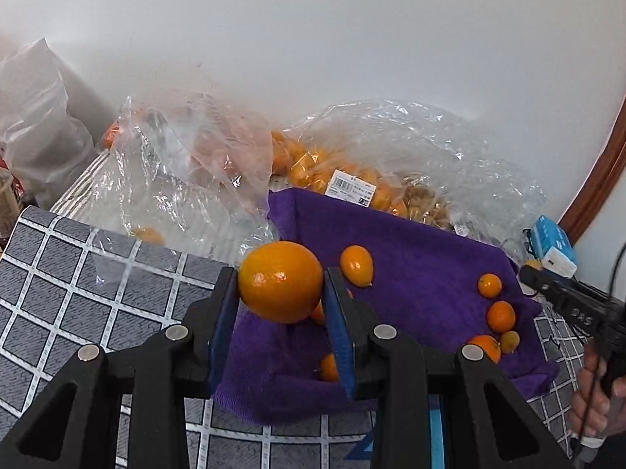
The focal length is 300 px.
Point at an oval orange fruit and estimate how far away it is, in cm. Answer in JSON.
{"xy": [280, 277], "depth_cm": 10.2}
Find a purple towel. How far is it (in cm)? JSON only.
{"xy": [423, 291], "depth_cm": 29.1}
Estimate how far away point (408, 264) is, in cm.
31.9
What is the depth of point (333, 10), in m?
0.339
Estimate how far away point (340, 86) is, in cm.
40.1
